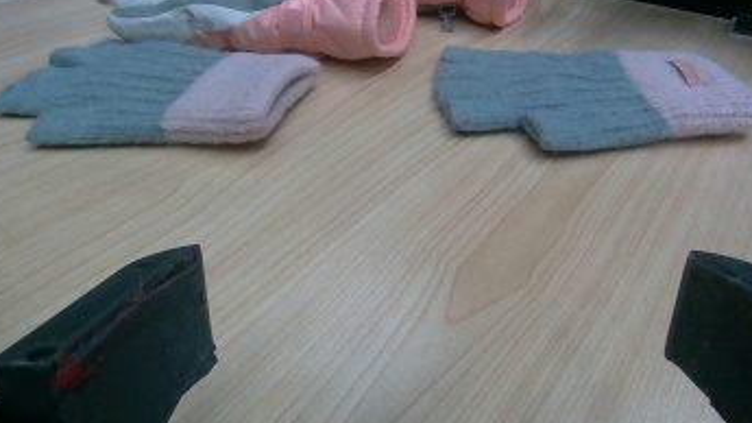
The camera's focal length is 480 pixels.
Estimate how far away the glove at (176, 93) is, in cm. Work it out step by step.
Real size ~ 15.9 cm
Edge pixels: (1, 93), (306, 93)
Size in pixels = 306 - 1 = 305 px
Distance = focal length * real size / size in pixels = 480 * 15.9 / 305 = 25.0 cm
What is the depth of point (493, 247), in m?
0.178
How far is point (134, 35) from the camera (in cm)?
29.5
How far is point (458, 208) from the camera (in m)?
0.194
